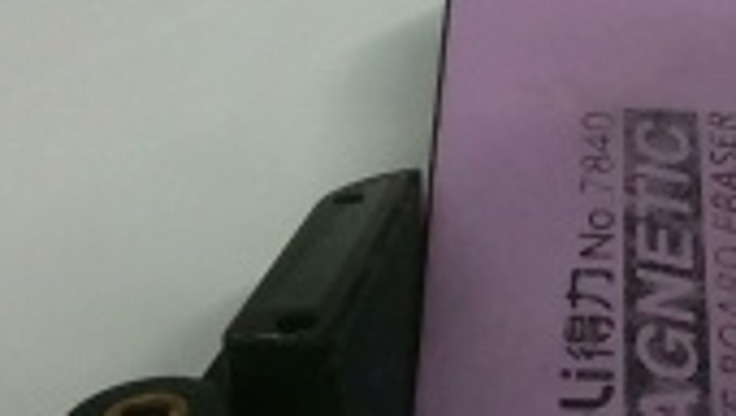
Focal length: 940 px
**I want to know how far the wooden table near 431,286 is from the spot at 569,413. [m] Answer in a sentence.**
There isn't a wooden table in this view.

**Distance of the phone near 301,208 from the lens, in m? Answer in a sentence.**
There isn't a phone in this view.

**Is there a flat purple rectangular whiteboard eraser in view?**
Yes

